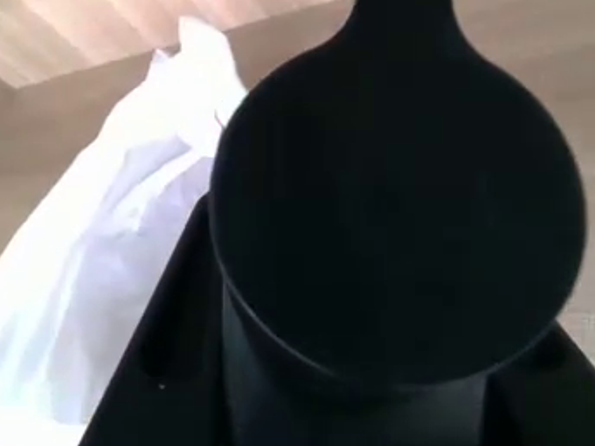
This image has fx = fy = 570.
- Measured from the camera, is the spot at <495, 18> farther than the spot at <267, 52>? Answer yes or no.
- no
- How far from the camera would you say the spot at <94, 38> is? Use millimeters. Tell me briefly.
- 666 millimeters or so.
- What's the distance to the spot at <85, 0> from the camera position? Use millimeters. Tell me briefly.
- Approximately 608 millimeters.
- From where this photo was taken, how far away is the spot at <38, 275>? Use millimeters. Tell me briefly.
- 458 millimeters or so.
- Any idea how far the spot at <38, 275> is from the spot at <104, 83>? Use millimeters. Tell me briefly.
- Just about 321 millimeters.
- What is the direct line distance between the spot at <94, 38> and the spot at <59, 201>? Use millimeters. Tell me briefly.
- Straight line: 289 millimeters.
